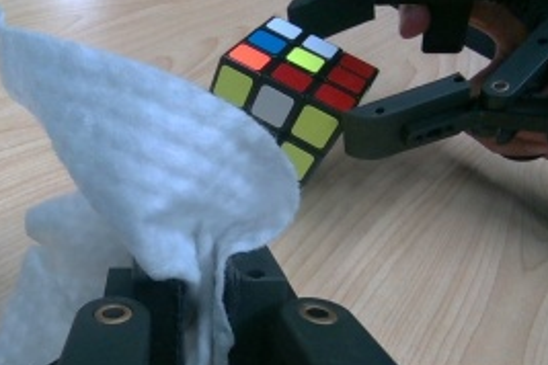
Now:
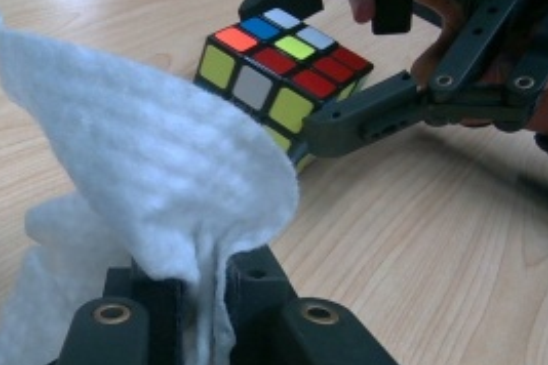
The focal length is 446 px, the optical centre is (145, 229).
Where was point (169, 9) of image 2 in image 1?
[170, 12]
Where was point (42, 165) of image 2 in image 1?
[43, 167]
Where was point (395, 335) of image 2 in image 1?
[394, 338]
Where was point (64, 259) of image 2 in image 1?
[66, 261]
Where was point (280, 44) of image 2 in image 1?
moved
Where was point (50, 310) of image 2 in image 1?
[52, 312]
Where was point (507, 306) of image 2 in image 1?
[506, 309]
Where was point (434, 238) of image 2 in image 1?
[433, 242]
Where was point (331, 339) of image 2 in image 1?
on the gripper
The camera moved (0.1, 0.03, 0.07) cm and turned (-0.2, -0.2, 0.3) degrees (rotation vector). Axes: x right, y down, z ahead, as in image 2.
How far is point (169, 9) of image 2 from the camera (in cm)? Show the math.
Match in image 1: (170, 12)
Lens distortion: small
Corrected for the turn = (170, 12) rotated by (0.2, 0.2, -0.3) degrees = (170, 10)
Disparity in x = 170 - 169 = 1 px, too small to triangulate
Depth by eye ≈ 31.2 cm
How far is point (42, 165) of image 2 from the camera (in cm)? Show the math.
Match in image 1: (43, 167)
Lens distortion: small
Corrected for the turn = (43, 167) rotated by (0.2, 0.2, -0.3) degrees = (44, 166)
Disparity in x = 44 - 42 = 2 px, too small to triangulate
Depth by eye ≈ 19.5 cm
